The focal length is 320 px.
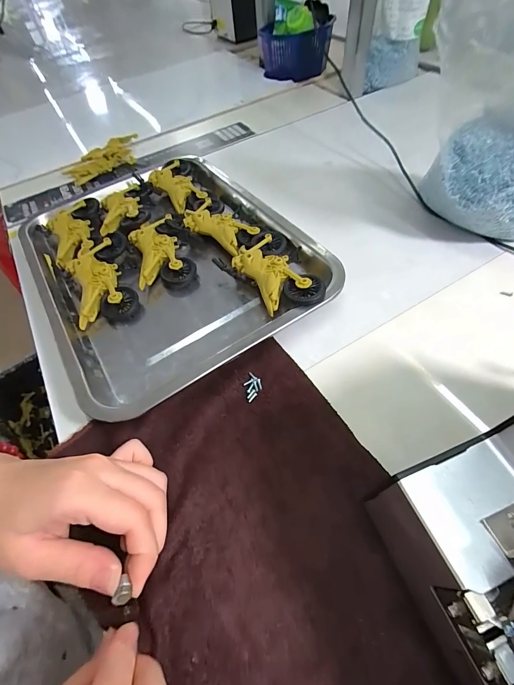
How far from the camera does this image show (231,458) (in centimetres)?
24.6

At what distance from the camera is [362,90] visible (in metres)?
0.584

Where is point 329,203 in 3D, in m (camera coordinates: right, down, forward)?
(0.094, -0.181, 0.419)

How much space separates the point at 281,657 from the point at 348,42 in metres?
0.782

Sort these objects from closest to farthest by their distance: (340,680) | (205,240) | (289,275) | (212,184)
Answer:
(340,680)
(289,275)
(205,240)
(212,184)

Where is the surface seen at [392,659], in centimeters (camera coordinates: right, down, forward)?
(7.4, 17.2, 17.5)

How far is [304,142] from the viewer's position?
19.89 inches

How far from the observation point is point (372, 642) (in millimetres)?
180

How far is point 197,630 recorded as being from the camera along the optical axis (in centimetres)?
19.1

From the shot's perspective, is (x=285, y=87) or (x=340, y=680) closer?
(x=340, y=680)

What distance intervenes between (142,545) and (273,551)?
8.5cm

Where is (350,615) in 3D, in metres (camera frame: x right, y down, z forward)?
(0.054, 0.159, 0.188)

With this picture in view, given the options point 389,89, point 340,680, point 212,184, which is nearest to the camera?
point 340,680

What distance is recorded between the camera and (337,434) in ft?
0.807

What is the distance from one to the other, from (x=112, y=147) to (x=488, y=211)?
0.517 m

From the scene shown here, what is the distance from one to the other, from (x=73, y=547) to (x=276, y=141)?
56.8 cm

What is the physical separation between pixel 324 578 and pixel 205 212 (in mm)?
353

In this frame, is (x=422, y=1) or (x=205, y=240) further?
(x=422, y=1)

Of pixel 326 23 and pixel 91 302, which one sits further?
pixel 326 23

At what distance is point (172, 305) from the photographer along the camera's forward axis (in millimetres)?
343

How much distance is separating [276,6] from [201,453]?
812mm

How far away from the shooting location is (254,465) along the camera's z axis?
245mm

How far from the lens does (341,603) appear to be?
19.1 cm
